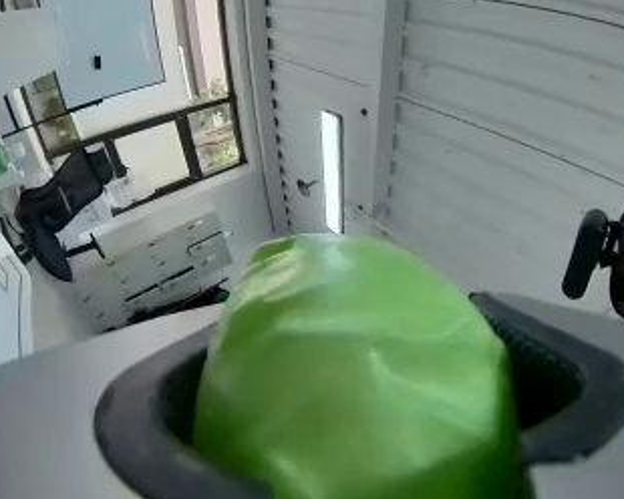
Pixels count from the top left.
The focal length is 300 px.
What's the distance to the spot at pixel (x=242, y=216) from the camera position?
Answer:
Maybe 4210 mm.
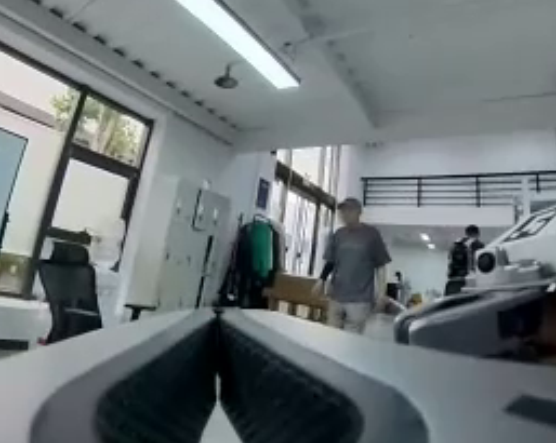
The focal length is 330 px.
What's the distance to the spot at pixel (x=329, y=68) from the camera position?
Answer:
Maybe 2349 mm.
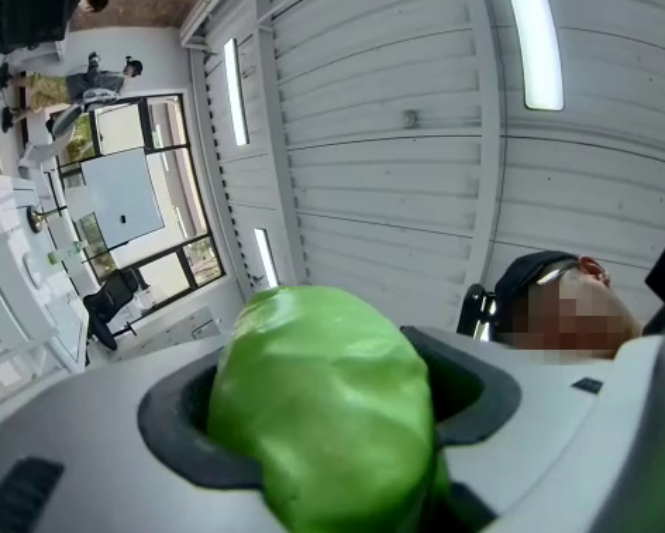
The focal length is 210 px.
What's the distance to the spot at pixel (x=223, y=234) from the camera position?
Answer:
Maybe 3600 mm.
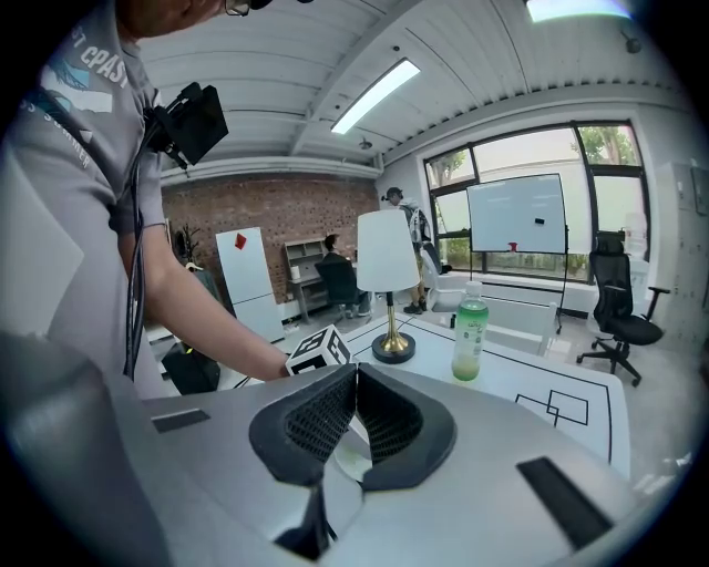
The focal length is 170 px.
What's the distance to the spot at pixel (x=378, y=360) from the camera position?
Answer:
Maybe 432 mm.
